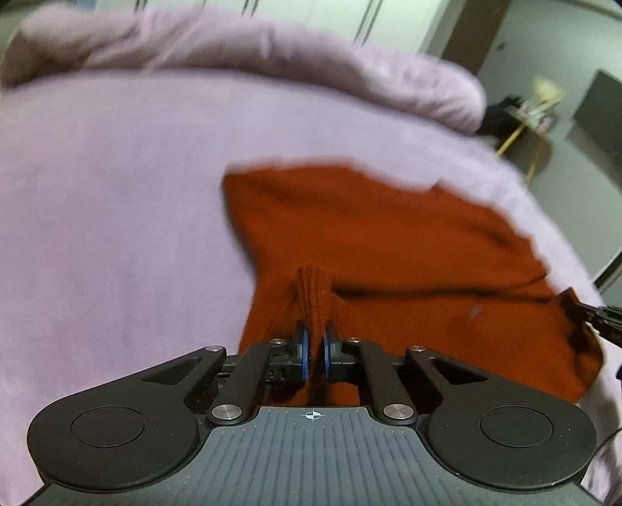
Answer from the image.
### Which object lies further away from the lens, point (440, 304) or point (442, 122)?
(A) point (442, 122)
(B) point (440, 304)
(A)

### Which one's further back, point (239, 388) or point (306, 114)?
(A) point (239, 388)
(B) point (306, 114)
(B)

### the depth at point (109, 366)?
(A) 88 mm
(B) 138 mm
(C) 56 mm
(B)

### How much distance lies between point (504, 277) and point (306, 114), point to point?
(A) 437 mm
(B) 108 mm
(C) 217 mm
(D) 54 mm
(A)

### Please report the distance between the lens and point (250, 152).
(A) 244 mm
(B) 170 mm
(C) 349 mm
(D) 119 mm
(C)

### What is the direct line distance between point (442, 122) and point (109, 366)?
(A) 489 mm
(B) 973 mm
(B)

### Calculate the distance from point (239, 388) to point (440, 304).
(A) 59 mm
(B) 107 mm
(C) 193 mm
(C)

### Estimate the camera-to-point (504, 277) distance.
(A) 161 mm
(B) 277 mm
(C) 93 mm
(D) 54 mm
(B)

